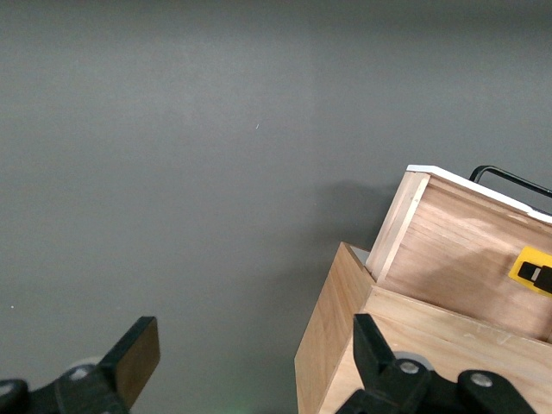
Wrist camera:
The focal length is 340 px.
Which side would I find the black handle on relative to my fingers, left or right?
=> right
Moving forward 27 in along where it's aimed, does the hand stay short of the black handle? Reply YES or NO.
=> NO.
